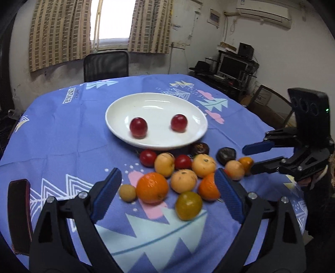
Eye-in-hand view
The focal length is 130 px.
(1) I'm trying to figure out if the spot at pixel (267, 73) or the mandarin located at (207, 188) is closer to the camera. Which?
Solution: mandarin located at (207, 188)
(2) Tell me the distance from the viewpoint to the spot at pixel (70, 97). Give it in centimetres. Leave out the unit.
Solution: 39.7
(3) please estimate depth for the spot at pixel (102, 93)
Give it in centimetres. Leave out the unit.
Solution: 43.7
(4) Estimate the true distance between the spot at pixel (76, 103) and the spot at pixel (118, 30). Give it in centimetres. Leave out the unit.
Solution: 113.0
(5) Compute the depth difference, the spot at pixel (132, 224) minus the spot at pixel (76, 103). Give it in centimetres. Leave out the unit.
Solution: -22.1
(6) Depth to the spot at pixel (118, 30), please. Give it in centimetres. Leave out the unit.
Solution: 94.1
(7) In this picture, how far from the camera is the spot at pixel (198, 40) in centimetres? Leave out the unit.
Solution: 140.3
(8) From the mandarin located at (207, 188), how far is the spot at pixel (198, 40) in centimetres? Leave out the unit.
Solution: 187.1
